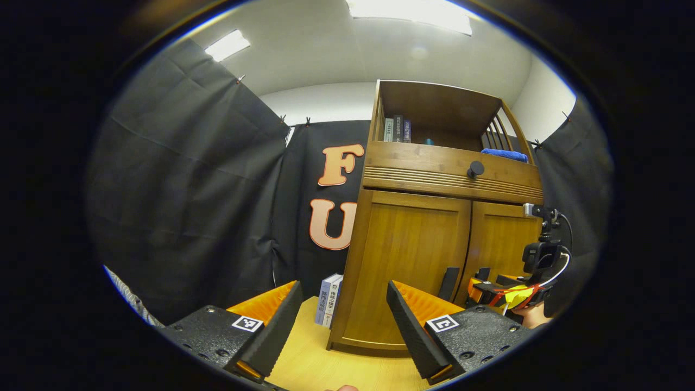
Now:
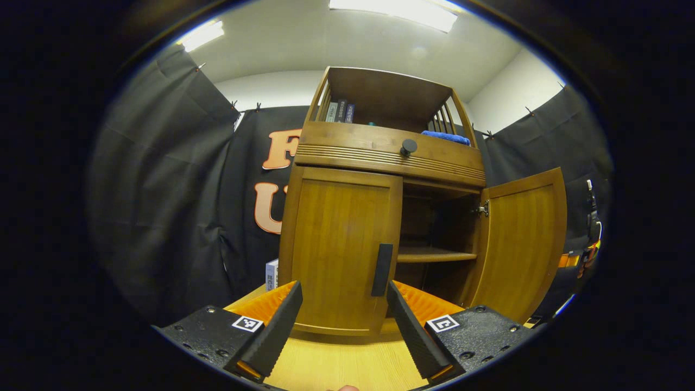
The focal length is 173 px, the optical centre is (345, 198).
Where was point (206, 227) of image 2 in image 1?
[258, 240]
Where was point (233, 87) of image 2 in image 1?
[279, 100]
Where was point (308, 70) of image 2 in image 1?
[352, 82]
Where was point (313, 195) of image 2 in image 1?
[383, 220]
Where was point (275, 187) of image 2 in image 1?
[331, 204]
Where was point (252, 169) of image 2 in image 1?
[307, 185]
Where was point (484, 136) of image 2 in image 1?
[533, 145]
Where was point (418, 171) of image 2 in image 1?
[484, 193]
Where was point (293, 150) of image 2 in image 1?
[349, 167]
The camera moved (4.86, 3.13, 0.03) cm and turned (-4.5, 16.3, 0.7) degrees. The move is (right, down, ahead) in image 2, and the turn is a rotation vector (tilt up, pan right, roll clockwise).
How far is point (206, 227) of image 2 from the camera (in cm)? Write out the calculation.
In image 1: (258, 240)
Lens distortion: too large to triangulate
Estimated depth ≈ 72.6 cm
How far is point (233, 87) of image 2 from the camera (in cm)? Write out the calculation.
In image 1: (279, 100)
Lens distortion: too large to triangulate
Estimated depth ≈ 151.6 cm
